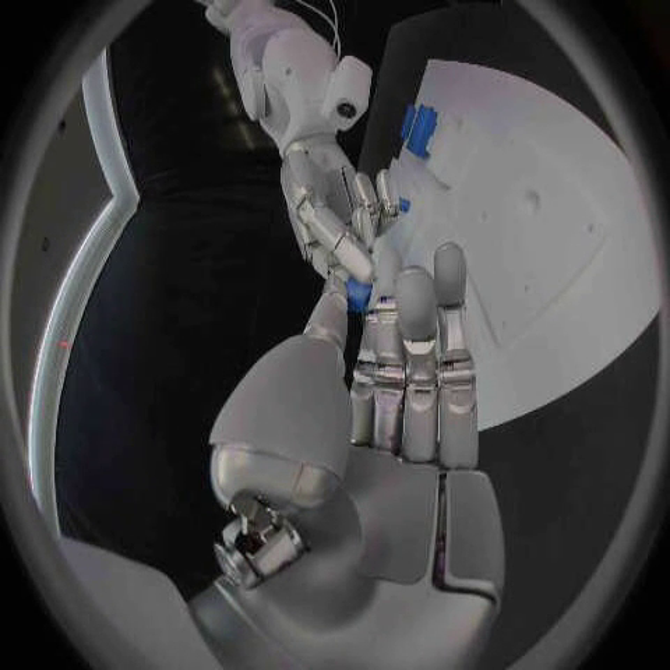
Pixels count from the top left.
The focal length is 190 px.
Which is closest to the camera between the spot at pixel [443, 235] and the spot at pixel [483, 285]? Reply in plain English.
Answer:
Closer: the spot at pixel [483, 285]
Which is closest to the camera between the spot at pixel [217, 302] and the spot at pixel [231, 215]? Reply in plain English.
Answer:
Closer: the spot at pixel [217, 302]
Which is closest to the camera between the spot at pixel [387, 137] and the spot at pixel [207, 270]? Reply in plain English.
Answer:
Closer: the spot at pixel [387, 137]
